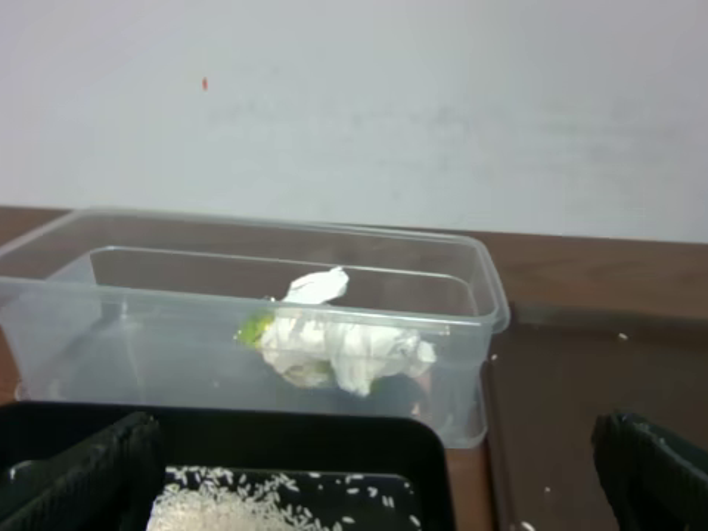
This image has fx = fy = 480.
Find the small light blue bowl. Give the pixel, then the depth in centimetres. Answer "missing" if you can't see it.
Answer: missing
Point to the plain off-white wall. Answer "missing" if you can't see it.
Answer: (490, 105)
Camera distance of the surface at (446, 369)? No need to be exact. Answer in a sentence.
Answer: The distance between the lens and the surface at (446, 369) is 27 cm.
I'm wondering how far the surface at (441, 102) is from the surface at (317, 33). No need to be exact. Answer in a sentence.
Answer: The segment joining the surface at (317, 33) and the surface at (441, 102) has a length of 16 cm.
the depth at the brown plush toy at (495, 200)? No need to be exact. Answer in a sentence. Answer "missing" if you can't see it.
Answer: missing
